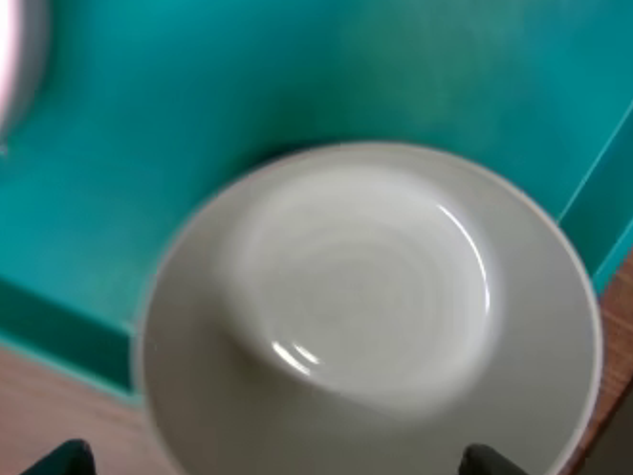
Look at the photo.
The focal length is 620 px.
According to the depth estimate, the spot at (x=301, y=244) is one hundred ninety-seven millimetres from the camera.
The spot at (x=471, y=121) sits one hundred ninety-two millimetres from the camera.
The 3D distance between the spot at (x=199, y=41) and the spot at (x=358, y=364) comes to one hundred twelve millimetres.
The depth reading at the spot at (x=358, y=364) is two hundred one millimetres.
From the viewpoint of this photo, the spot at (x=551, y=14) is one hundred eighty-four millimetres away.
